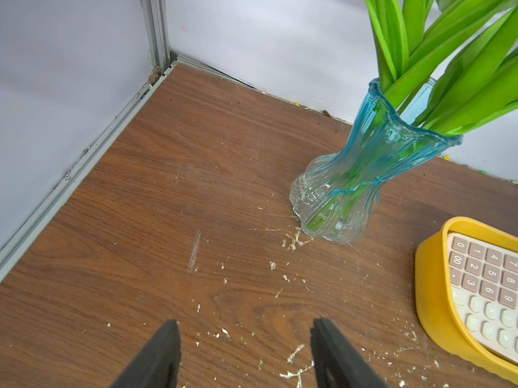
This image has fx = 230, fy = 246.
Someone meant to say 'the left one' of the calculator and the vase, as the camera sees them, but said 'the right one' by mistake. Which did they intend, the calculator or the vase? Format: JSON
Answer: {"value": "the vase"}
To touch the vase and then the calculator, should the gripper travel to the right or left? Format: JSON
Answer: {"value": "right"}
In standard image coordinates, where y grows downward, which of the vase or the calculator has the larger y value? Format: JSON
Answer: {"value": "the calculator"}
